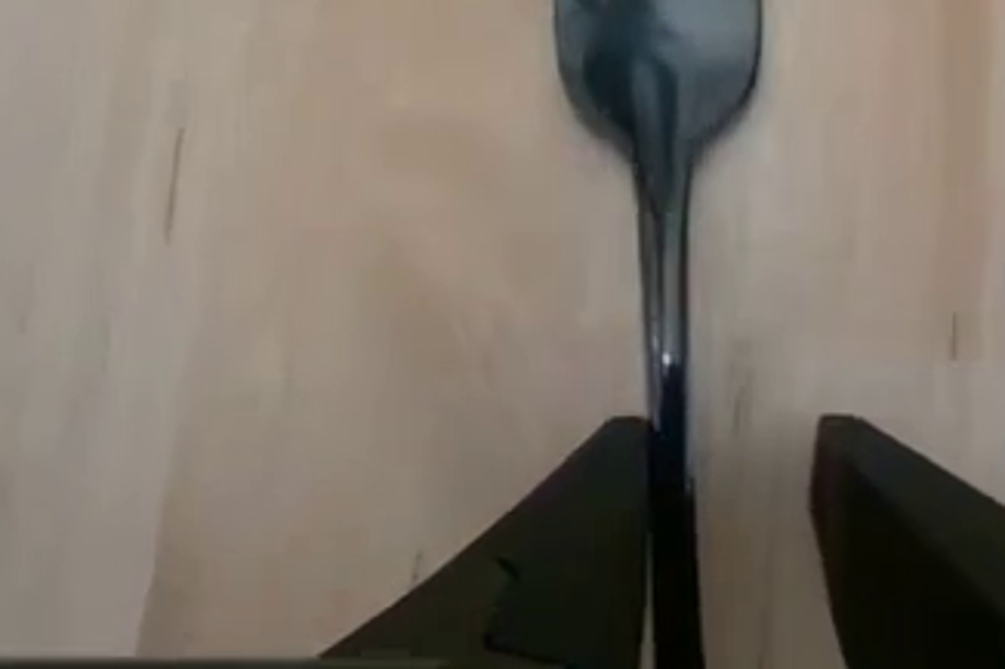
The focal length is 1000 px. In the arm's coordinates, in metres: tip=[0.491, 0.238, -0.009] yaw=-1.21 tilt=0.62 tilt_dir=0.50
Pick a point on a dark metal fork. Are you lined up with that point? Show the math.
Dark metal fork: at (652, 13)
Spot straight below the gripper: (745, 449)
Gap right in the picture ≈ -0.008 m
Gap up in the picture ≈ 0.043 m
Picture right, in the arm's axes = (cos(yaw), sin(yaw)) = (cos(-1.21), sin(-1.21)) = (0.353, -0.936)
Picture up, in the arm's axes = (-sin(yaw), cos(yaw)) = (0.936, 0.353)
Move = gap right * picture right + gap up * picture up = -0.008 * (0.353, -0.936) + 0.043 * (0.936, 0.353) = (0.037, 0.023) m
New position = tip + move = (0.491, 0.238) + (0.037, 0.023) = (0.528, 0.261) m
Length of the move = sqrt(0.037^2 + 0.023^2) = 0.044 m
Lined up (within 0.02 m)? 0.044 >= 0.02, so no
